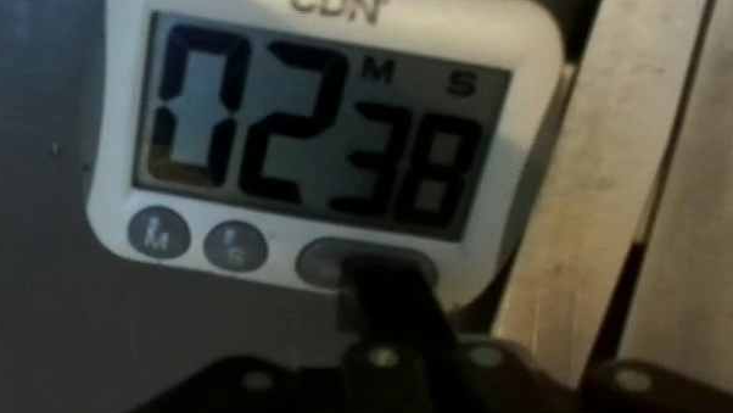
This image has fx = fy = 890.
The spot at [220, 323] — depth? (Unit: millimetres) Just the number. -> 203
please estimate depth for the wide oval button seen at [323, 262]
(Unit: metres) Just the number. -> 0.170
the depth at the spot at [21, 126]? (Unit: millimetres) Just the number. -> 183
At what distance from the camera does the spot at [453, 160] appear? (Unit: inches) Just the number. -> 6.5
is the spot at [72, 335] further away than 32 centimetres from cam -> Nope
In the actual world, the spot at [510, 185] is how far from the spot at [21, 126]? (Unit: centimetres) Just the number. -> 10.1
